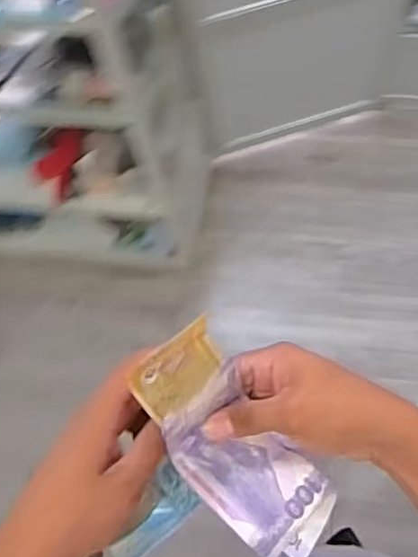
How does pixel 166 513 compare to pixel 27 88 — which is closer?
pixel 166 513

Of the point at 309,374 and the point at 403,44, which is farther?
the point at 403,44

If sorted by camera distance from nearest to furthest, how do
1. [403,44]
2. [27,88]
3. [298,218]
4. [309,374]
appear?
1. [309,374]
2. [27,88]
3. [403,44]
4. [298,218]

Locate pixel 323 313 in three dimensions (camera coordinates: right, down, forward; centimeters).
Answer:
(31.6, 8.9, 159.1)

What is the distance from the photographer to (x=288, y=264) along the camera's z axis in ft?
5.16

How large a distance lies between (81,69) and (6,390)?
2.940 feet

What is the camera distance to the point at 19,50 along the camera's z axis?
1.27 m

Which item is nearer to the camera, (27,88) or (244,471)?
(244,471)

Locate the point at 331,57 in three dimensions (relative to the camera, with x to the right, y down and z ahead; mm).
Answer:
(351, -636, 1556)

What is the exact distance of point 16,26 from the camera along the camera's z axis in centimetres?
135.1

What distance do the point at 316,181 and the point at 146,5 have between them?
2.694ft

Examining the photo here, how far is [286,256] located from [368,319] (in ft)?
0.91

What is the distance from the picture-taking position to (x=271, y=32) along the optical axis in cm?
147.3

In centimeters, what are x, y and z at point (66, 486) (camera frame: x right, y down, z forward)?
(-8.7, 12.6, 39.0)

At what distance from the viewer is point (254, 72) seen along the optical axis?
1541 millimetres

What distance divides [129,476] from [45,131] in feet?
4.11

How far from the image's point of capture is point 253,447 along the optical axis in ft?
1.43

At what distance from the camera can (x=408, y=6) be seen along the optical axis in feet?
4.80

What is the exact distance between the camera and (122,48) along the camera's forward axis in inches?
37.83

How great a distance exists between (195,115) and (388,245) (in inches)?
25.28

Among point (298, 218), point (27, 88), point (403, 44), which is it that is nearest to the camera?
point (27, 88)

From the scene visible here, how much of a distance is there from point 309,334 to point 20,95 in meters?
0.97

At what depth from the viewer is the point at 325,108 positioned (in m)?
1.66
